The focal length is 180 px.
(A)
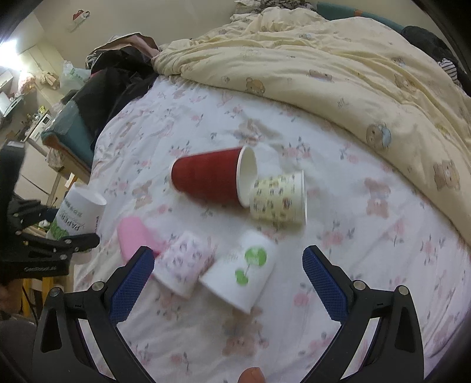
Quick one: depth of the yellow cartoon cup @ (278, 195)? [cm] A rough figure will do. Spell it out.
twenty-one centimetres

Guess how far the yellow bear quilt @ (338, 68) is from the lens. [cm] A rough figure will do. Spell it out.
twenty-eight centimetres

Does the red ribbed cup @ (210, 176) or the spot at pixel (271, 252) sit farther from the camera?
the red ribbed cup @ (210, 176)

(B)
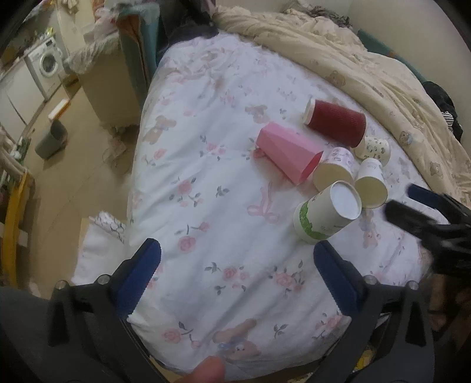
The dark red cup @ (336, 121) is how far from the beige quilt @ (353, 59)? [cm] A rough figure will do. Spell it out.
sixty-two centimetres

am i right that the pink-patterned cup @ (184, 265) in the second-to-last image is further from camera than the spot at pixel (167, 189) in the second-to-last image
no

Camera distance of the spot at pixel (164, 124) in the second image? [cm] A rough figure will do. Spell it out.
twenty-eight centimetres

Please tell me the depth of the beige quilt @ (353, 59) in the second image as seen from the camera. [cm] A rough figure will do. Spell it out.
fifty-four centimetres

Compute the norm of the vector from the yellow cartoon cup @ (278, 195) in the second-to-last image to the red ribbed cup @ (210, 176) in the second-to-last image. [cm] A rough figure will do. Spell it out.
nine centimetres

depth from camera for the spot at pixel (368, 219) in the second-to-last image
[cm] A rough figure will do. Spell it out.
twenty centimetres

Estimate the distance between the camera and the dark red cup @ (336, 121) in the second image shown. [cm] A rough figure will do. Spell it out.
thirty centimetres

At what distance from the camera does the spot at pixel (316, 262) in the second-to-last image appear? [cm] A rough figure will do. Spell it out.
nine centimetres

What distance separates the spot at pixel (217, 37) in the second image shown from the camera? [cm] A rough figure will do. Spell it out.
fifty-five centimetres

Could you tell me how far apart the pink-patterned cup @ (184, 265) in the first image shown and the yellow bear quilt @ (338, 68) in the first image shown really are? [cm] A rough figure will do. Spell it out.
forty-nine centimetres

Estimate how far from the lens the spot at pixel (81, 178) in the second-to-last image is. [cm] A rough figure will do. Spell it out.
seventy-nine centimetres

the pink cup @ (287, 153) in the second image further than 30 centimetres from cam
no

